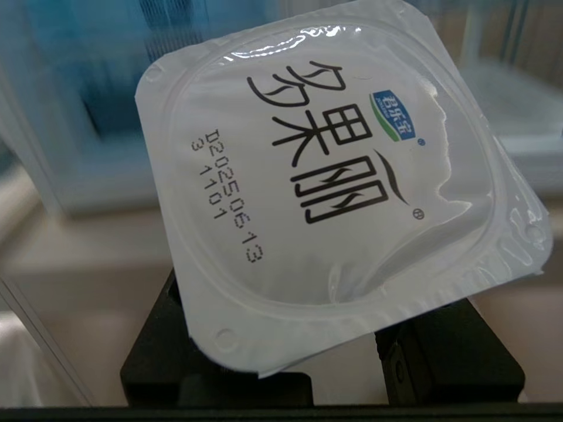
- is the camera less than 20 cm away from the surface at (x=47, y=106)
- nope
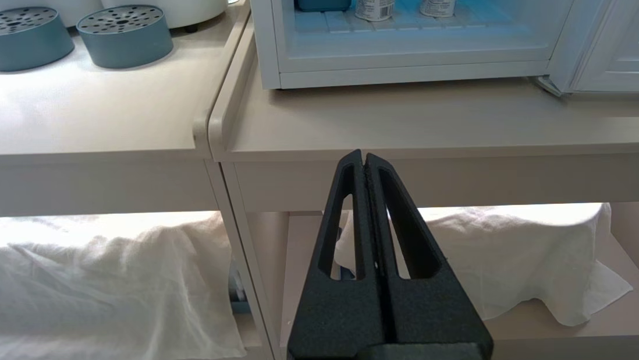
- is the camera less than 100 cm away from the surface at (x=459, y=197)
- yep
